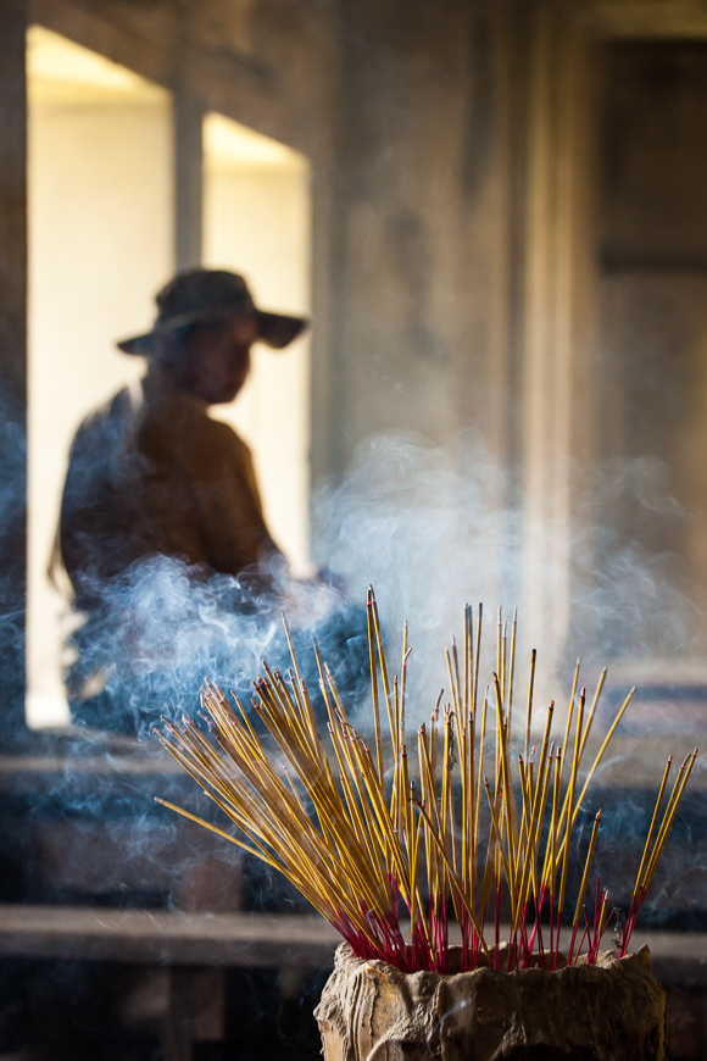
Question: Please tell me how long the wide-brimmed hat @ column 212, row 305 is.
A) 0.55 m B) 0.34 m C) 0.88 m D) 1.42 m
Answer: B) 0.34 m

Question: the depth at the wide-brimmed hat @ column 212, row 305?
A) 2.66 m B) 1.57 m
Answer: A) 2.66 m

